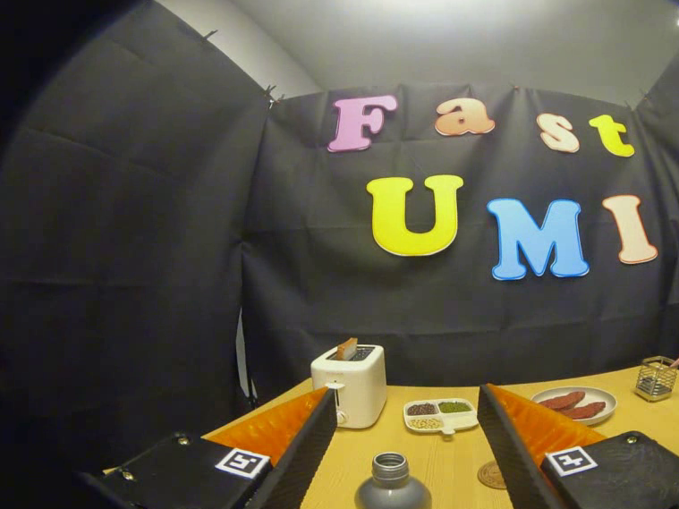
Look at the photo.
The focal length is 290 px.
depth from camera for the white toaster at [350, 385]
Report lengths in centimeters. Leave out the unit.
48
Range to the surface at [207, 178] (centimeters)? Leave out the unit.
87
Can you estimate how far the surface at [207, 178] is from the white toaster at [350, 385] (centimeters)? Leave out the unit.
82
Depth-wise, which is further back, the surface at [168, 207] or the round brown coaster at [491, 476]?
surface at [168, 207]
